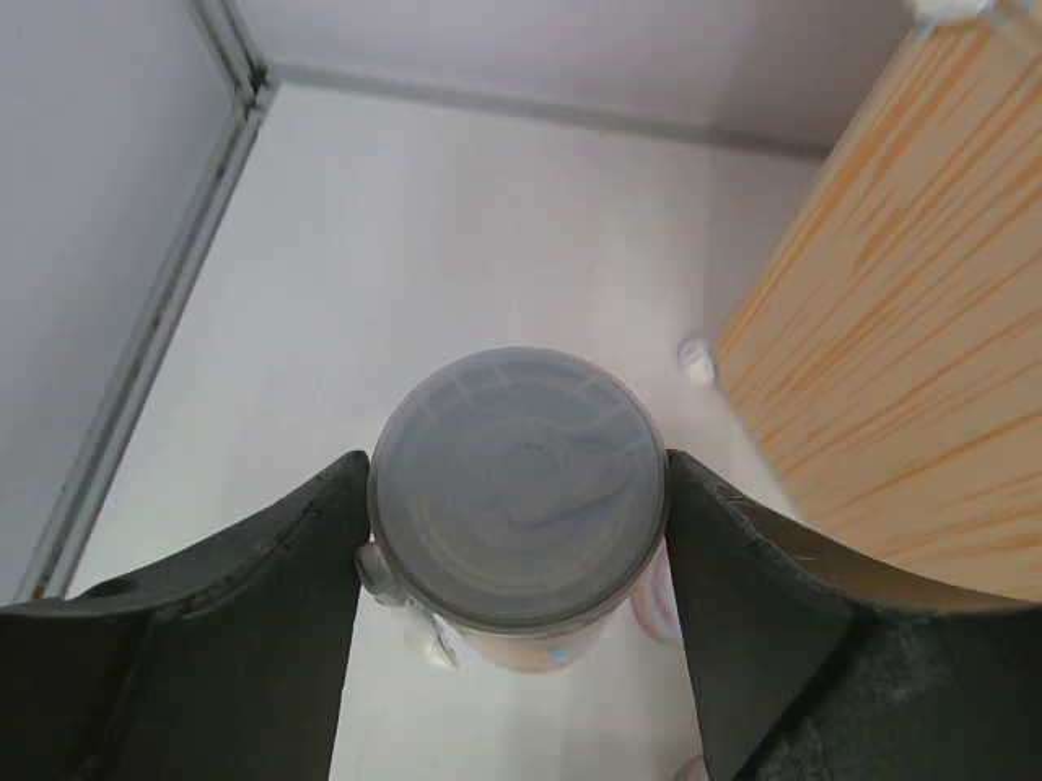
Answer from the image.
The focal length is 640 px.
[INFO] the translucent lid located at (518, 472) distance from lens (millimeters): 133
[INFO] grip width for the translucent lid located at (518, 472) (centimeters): 6.2
